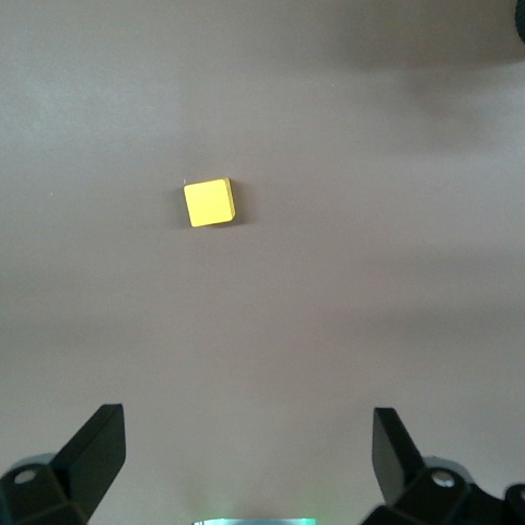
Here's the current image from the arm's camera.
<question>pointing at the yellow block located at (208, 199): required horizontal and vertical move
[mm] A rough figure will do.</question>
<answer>left by 69 / up by 96</answer>
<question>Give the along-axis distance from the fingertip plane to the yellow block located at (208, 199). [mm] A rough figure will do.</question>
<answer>338</answer>
